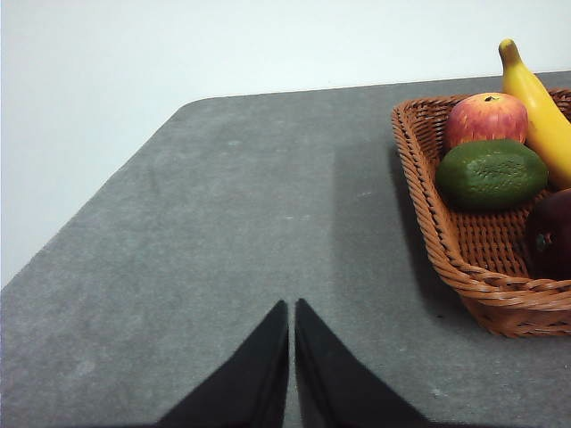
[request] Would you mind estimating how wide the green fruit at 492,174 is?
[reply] 5.8 cm.
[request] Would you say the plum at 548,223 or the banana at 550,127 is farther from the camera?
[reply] The banana.
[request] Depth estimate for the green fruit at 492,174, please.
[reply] 32.8 cm.
